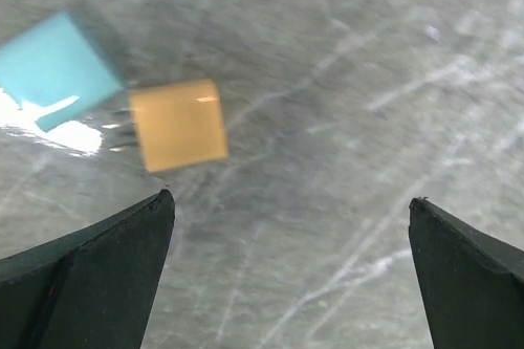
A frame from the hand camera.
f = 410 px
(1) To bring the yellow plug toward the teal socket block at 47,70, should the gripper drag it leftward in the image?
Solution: Yes.
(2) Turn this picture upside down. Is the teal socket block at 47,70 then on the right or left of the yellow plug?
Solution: Right.
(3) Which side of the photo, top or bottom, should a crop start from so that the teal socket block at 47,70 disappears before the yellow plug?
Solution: Top.
